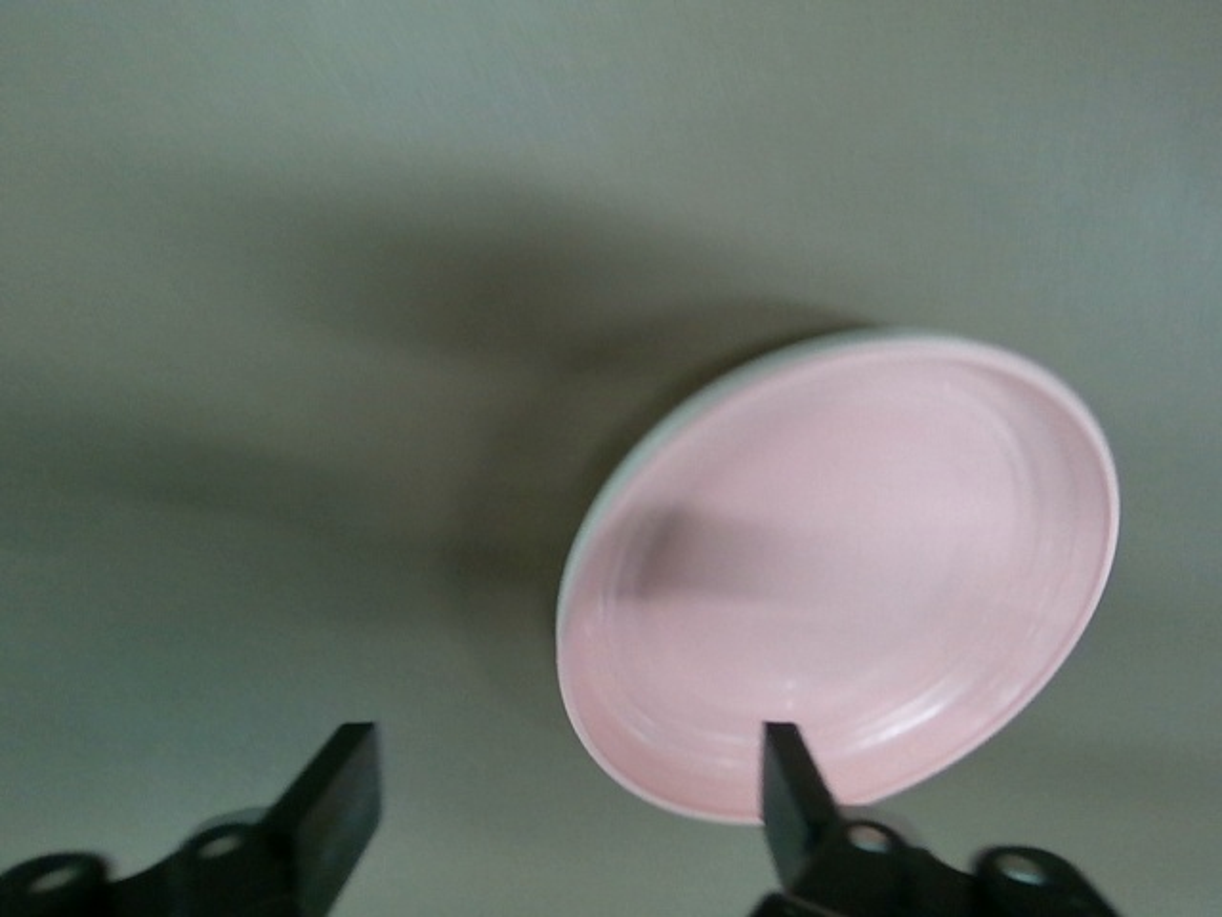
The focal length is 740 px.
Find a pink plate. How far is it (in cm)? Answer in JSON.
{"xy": [854, 545], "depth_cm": 26.4}
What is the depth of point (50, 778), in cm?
25.8
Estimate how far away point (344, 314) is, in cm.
20.9
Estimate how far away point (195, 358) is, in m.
0.206
